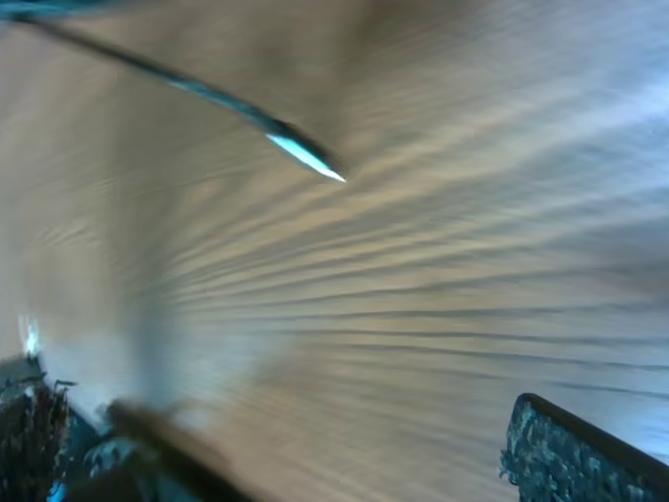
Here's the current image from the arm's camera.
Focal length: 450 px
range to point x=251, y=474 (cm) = 28.4
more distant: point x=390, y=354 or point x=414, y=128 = point x=390, y=354
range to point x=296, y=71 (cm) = 18.9
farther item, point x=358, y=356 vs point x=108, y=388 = point x=108, y=388
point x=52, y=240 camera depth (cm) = 52.8
